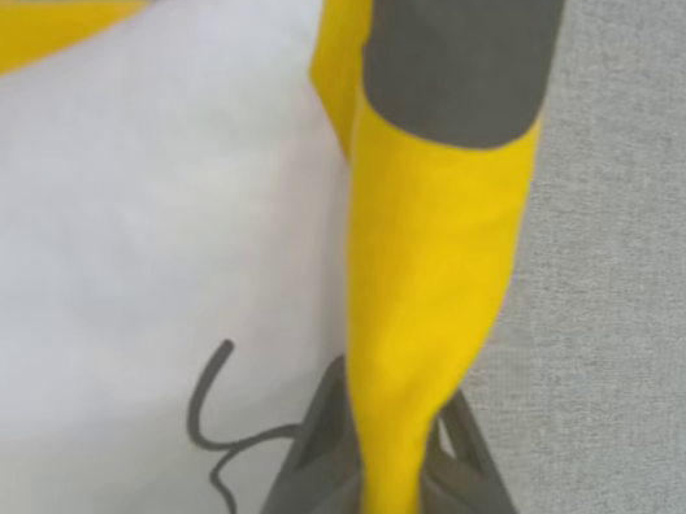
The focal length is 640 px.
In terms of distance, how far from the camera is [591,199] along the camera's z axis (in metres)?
0.221

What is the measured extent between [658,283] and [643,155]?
4.6cm

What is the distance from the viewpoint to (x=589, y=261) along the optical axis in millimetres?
220

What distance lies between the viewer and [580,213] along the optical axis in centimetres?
22.0

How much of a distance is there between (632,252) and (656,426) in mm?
65

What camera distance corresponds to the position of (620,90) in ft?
0.743

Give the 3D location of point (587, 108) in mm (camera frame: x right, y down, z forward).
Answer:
(84, -50, 222)

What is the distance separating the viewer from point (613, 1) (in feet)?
0.739

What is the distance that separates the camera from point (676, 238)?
0.233 meters

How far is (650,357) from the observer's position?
0.228 metres

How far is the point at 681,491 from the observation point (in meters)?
0.234

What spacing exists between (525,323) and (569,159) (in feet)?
0.190

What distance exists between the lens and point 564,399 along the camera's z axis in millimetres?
216

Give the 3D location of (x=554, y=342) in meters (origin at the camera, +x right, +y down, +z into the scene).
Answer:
(0.072, 0.029, 0.215)

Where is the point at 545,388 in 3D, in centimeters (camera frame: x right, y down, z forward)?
(6.9, 4.5, 21.4)
